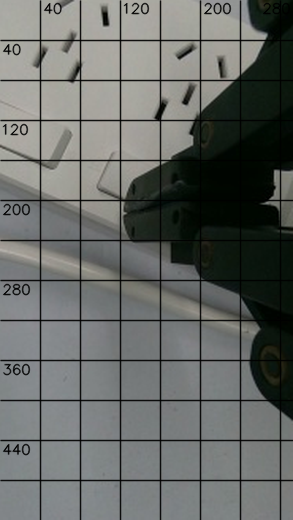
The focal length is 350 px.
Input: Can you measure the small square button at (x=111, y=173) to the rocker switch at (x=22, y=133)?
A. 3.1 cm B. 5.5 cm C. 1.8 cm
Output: A.
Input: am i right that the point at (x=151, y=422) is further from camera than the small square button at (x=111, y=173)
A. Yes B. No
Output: A.
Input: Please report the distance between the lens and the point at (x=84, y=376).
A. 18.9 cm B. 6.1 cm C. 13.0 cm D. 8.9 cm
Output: C.
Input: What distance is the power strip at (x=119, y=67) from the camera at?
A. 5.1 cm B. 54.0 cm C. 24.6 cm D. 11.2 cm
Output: D.
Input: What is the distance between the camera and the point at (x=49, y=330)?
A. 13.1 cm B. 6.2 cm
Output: A.
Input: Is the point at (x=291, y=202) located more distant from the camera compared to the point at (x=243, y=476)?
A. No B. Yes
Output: A.
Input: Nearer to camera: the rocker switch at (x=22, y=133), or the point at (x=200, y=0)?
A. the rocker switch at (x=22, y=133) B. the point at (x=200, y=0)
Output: A.
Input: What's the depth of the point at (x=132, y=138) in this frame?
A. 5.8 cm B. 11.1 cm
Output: B.
